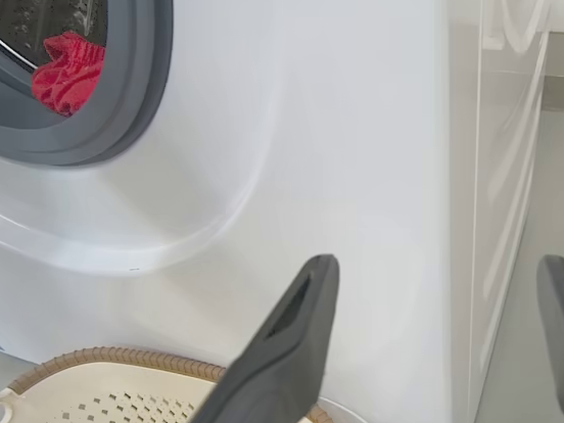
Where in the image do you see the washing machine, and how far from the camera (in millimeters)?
[341,78], 208 millimeters

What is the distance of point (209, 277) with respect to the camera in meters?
0.351

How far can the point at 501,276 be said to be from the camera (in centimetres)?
46.9

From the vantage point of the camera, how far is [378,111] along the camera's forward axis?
20.7cm

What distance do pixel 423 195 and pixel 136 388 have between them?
350 mm

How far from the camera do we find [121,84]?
0.300 meters

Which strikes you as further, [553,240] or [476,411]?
[553,240]

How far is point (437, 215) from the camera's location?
8.84 inches

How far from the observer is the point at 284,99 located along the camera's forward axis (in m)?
0.232

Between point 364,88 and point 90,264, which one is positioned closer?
point 364,88

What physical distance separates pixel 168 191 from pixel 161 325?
0.132 m

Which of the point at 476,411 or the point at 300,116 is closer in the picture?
the point at 300,116

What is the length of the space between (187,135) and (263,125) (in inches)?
2.43

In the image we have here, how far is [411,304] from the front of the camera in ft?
0.889

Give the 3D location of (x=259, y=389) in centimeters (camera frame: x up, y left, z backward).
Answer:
(-2.6, 0.3, -7.7)

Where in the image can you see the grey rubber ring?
(141, 25)

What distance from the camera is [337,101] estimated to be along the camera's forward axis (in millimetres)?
215

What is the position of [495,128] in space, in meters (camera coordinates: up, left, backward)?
(0.052, -0.127, -0.288)

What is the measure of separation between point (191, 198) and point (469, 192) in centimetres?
17.2
